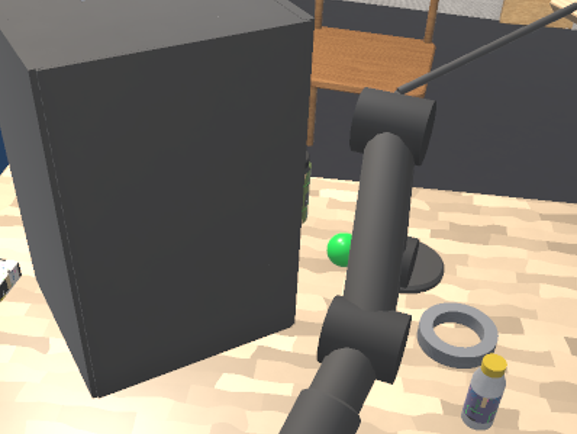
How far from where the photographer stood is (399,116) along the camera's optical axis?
28.92 inches

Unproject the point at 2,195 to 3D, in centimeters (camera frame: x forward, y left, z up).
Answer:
(135.6, 52.4, 3.9)

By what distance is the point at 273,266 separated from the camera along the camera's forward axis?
1015mm

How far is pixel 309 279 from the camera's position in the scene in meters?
1.199

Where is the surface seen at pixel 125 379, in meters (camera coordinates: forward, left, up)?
(0.985, 0.221, -0.220)

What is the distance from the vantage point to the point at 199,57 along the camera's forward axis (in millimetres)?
787

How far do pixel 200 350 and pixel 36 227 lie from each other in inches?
10.93

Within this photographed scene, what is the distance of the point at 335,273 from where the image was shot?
1214 mm

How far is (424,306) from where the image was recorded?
1.156 meters

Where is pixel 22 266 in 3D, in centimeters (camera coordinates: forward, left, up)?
(119.6, 43.3, -8.0)

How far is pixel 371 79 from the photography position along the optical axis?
230.2 centimetres

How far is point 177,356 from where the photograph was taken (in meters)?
1.013

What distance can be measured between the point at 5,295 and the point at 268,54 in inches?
23.45

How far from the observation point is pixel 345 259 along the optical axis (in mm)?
1195

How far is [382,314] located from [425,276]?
21.11 inches
